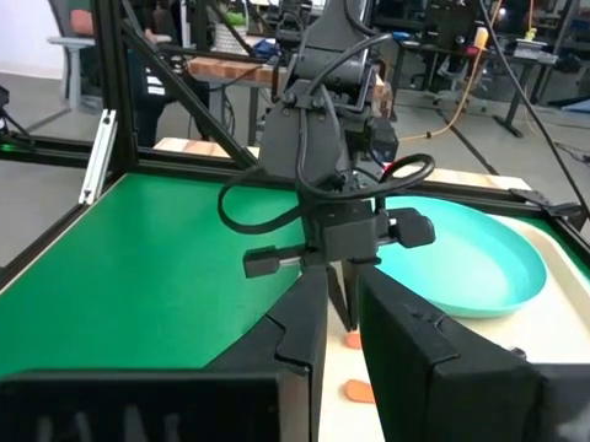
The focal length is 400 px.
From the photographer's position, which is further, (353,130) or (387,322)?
(353,130)

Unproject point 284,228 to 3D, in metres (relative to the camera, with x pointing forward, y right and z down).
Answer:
(0.565, -0.014, 0.011)

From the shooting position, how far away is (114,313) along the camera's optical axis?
403 millimetres

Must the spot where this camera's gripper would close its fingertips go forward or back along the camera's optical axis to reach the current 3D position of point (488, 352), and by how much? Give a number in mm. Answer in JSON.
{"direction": "back", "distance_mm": 48}

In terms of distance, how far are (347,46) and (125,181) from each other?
0.458 m

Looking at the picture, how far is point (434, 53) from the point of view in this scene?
3.644 m

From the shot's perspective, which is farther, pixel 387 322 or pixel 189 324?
pixel 189 324

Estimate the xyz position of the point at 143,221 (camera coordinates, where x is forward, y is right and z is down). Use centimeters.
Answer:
(55.1, -20.5, 0.1)

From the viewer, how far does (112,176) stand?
0.655 meters

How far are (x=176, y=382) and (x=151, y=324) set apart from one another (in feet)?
1.282

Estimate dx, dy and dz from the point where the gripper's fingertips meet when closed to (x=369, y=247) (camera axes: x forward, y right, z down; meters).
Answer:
(0.185, 0.040, 0.002)

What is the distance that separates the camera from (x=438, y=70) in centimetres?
396.7

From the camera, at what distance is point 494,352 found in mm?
61

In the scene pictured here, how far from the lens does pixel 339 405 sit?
0.329m

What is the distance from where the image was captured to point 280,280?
46.6 cm

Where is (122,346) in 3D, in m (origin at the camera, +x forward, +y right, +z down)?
(0.370, -0.156, 0.114)

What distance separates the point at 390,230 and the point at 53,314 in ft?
1.091

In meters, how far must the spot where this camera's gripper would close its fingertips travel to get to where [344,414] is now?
0.256

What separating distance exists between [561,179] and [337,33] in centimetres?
321.1

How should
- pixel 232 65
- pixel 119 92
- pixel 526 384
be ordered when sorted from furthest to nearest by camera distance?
pixel 232 65
pixel 119 92
pixel 526 384

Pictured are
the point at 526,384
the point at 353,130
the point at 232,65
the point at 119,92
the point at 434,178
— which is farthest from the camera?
the point at 232,65

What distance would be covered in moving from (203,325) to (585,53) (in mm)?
5493

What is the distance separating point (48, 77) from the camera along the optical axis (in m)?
3.800

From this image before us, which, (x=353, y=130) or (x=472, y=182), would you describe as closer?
(x=353, y=130)

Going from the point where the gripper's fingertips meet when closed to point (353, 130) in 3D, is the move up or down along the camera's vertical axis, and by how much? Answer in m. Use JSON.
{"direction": "up", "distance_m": 0.094}

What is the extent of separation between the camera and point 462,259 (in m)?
0.520

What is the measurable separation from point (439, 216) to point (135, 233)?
424mm
